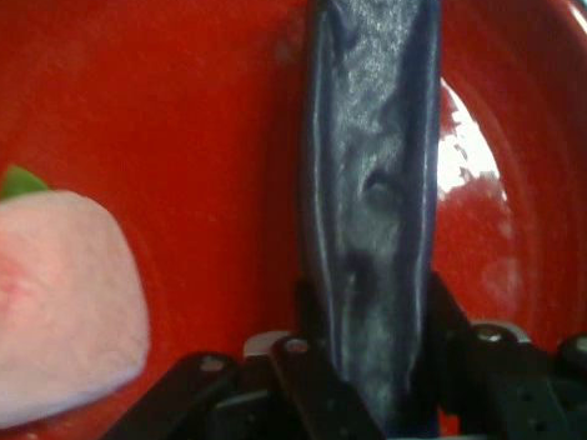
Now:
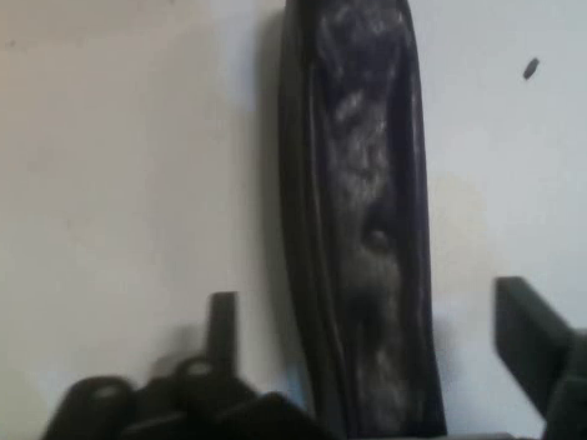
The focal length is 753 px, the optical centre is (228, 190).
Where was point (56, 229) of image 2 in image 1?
out of view
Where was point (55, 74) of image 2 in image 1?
out of view
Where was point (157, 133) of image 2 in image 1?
out of view
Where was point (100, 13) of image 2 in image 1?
out of view
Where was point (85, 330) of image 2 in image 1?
out of view
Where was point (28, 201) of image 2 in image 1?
out of view
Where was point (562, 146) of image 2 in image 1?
out of view
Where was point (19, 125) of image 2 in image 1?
out of view
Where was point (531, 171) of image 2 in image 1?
out of view
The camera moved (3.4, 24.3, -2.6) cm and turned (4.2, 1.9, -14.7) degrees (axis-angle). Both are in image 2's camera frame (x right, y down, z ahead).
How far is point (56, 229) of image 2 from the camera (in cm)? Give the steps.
Match in image 1: out of view, so can't triangulate
Estimated depth ≈ 22.2 cm
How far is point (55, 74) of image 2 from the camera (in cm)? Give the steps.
Match in image 1: out of view, so can't triangulate
Estimated depth ≈ 23.3 cm
